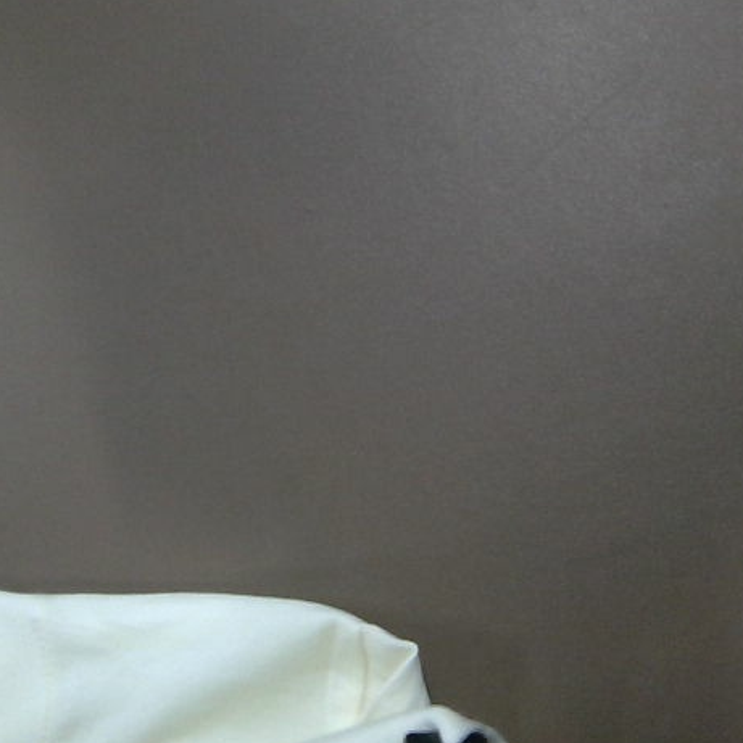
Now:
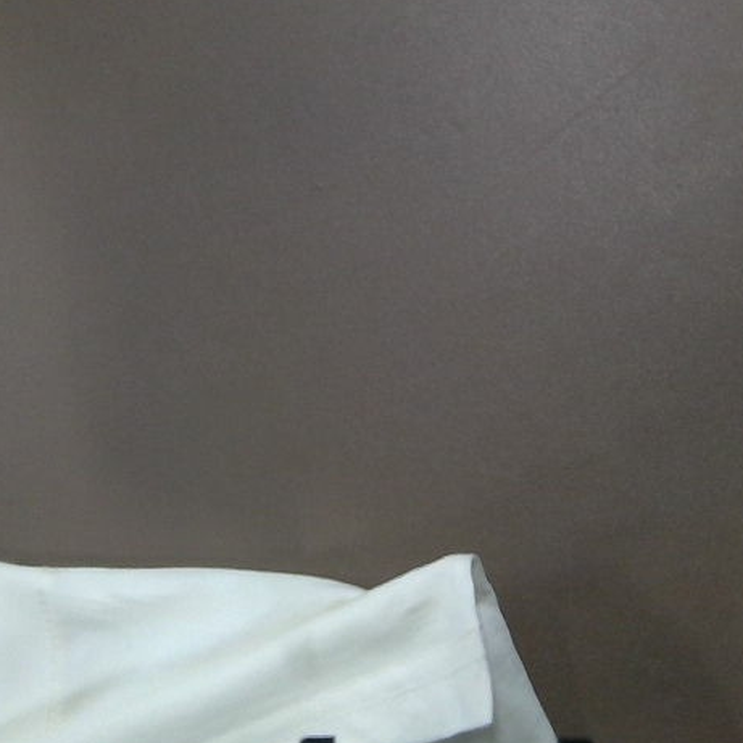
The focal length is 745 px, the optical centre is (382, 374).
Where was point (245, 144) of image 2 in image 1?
[235, 167]
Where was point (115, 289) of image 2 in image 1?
[106, 313]
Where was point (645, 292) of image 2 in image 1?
[634, 311]
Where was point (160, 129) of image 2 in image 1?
[150, 153]
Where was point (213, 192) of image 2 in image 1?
[203, 215]
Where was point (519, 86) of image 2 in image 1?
[506, 107]
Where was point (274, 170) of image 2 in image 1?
[264, 192]
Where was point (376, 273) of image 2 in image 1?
[366, 294]
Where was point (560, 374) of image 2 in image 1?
[550, 394]
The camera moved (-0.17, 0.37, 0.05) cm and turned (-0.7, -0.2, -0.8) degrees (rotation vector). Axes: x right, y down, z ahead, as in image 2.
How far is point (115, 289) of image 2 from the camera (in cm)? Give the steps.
Same point in image 1: (106, 313)
Lens distortion: small
Without the rotation = (106, 313) rotated by (0.7, 0.2, 0.8) degrees = (110, 300)
Shift in y = 300 - 289 = 11 px
Pixels from centre = 300 - 374 = -74 px
Depth = (focal length * move down - pixels from centre * move ahead) / shift = (745 * 0.37 - (-74) * 0.05) / 11 = (275.65 - (-3.7)) / 11 = 279.35 / 11 = 25.4 cm
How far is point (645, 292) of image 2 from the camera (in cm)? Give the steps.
Same point in image 1: (634, 311)
Lens distortion: small
Without the rotation = (634, 311) rotated by (0.7, 0.2, 0.8) degrees = (638, 305)
Shift in y = 305 - 292 = 13 px
Pixels from centre = 305 - 374 = -69 px
Depth = (focal length * move down - pixels from centre * move ahead) / shift = (745 * 0.37 - (-69) * 0.05) / 13 = (275.65 - (-3.45)) / 13 = 279.1 / 13 = 21.5 cm
